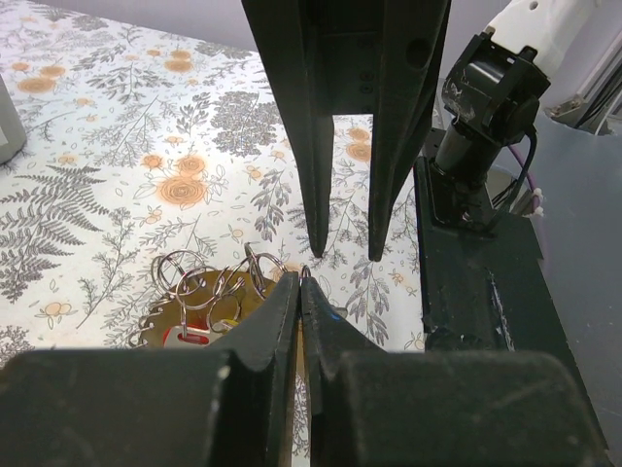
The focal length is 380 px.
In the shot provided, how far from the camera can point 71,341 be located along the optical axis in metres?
0.25

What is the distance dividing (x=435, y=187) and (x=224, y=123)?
262mm

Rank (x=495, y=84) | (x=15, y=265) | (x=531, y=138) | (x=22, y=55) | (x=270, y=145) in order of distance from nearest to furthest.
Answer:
(x=15, y=265) < (x=495, y=84) < (x=531, y=138) < (x=270, y=145) < (x=22, y=55)

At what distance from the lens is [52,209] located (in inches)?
12.88

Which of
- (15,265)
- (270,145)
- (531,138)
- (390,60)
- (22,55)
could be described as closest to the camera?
(390,60)

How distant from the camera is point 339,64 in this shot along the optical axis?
0.17 meters

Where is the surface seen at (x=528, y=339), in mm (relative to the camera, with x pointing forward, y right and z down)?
(310, 185, 84)

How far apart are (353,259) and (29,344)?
0.25 meters

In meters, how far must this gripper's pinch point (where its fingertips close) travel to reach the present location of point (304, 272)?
0.17

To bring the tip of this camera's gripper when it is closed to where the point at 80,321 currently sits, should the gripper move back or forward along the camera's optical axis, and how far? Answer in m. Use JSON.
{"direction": "forward", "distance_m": 0.112}

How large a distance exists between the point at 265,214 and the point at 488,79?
0.794 ft

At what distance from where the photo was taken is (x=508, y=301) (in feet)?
1.10

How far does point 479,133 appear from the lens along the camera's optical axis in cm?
39.2

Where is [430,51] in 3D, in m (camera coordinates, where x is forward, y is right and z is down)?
(0.126, 0.042, -0.062)

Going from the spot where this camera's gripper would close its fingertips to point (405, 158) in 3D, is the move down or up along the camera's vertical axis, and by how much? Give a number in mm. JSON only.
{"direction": "up", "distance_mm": 53}

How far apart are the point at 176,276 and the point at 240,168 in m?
0.15

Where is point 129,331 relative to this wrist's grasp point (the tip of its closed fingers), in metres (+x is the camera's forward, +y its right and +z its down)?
(0.112, -0.119, 0.047)

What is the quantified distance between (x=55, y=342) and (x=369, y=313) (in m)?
0.22

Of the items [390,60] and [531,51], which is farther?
[531,51]

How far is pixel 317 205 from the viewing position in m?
0.15

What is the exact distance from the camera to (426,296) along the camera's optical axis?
1.074ft

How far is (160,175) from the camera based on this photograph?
37.9 centimetres

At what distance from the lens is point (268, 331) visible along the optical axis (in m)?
0.09

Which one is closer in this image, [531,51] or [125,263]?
[125,263]

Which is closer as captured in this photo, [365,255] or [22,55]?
[365,255]

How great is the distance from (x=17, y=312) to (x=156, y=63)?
0.42m

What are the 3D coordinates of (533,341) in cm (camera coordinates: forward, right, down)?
(30.9, 18.8, 8.5)
